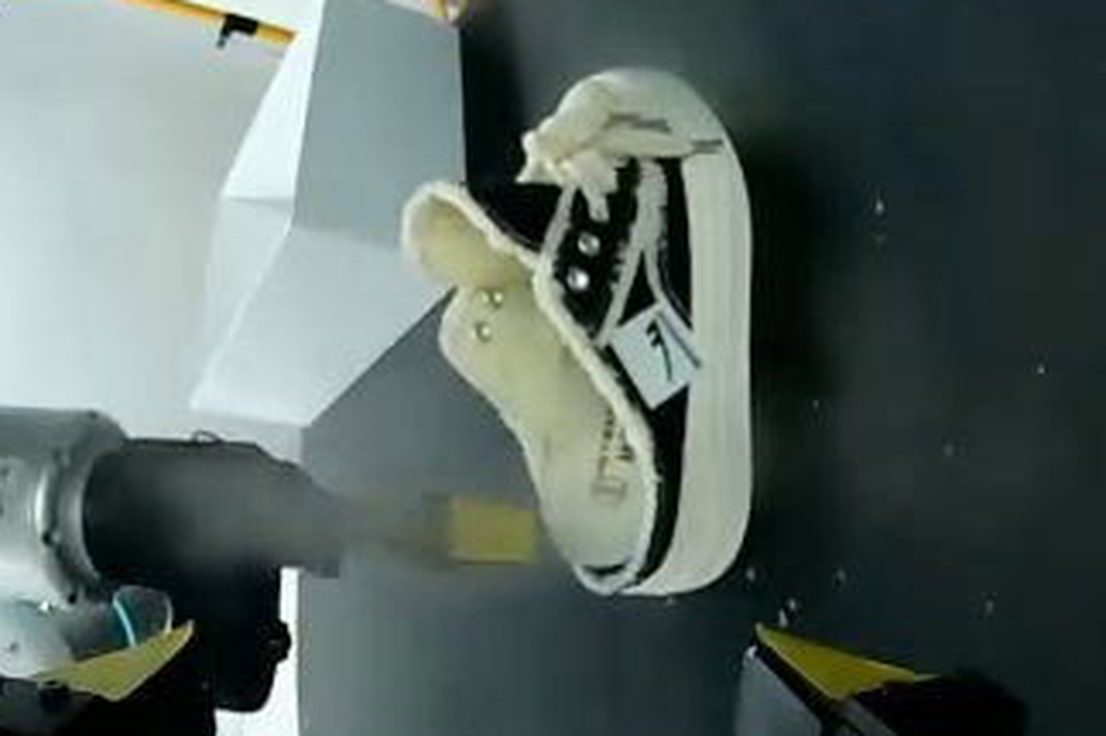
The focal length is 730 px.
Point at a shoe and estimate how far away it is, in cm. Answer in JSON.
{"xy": [594, 272], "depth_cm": 27.2}
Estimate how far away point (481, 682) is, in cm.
43.4
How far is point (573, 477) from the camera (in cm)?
30.9
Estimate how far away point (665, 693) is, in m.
0.303
